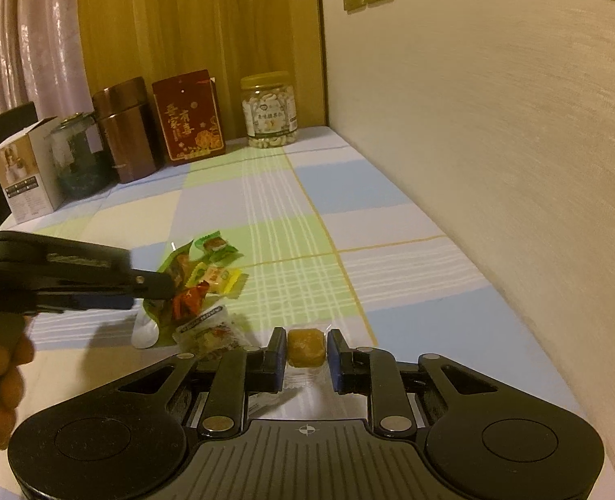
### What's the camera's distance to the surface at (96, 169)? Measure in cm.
48.0 centimeters

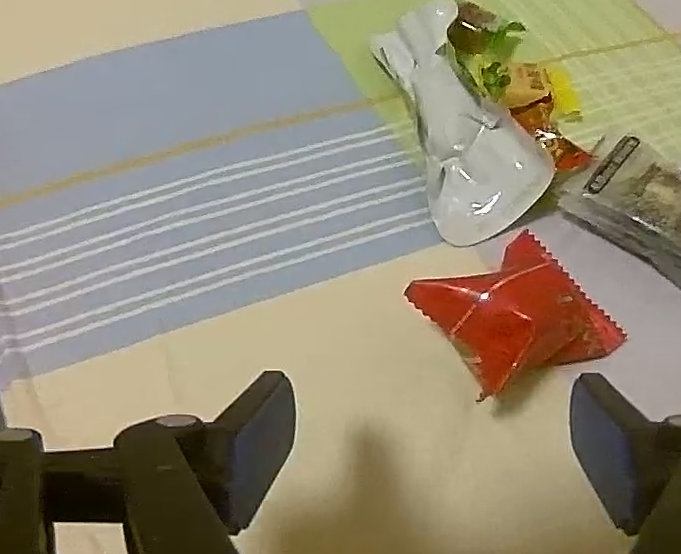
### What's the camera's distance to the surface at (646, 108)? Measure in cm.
32.0 centimeters

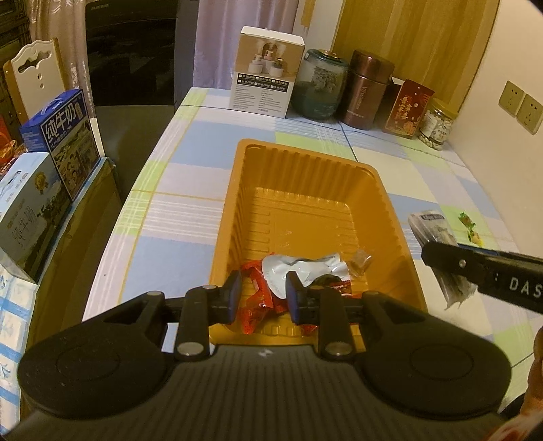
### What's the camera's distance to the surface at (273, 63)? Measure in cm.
45.6 centimeters

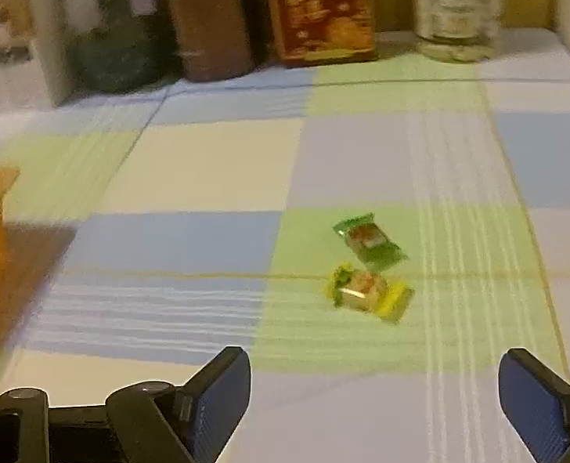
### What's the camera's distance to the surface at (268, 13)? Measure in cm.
65.1 centimeters

